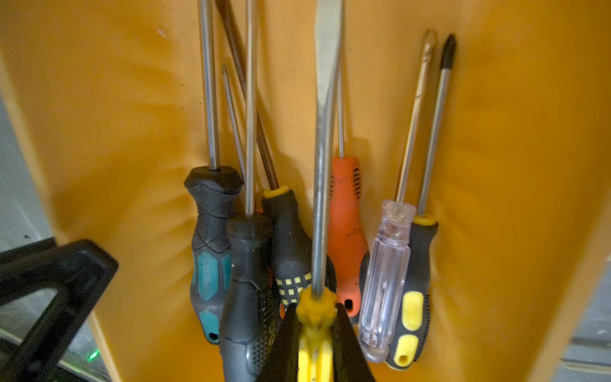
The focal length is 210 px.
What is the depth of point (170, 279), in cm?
12.4
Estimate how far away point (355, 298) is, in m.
0.113
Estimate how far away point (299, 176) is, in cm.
12.0
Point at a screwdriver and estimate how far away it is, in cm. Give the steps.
Pixel: (213, 182)
Edges: (191, 170), (238, 174)
Size in pixels = sqrt((238 - 191)^2 + (174 - 170)^2) = 47 px
True size: about 2.4 cm
Depth = focal length * true size / size in pixels = 210 * 2.4 / 47 = 10.7 cm
